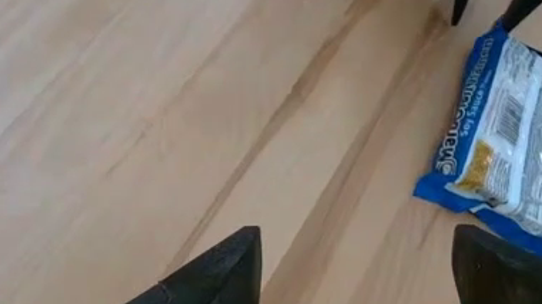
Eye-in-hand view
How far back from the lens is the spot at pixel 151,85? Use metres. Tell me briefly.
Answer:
Roughly 0.240 metres.
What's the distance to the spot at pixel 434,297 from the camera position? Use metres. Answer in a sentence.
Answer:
It's roughly 0.266 metres from the lens.
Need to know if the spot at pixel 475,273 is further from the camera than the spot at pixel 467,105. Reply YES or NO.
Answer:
NO
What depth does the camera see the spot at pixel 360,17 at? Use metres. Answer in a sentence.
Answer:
That's 0.289 metres.
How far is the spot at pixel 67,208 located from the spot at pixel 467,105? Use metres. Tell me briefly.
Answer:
Best guess: 0.227 metres.
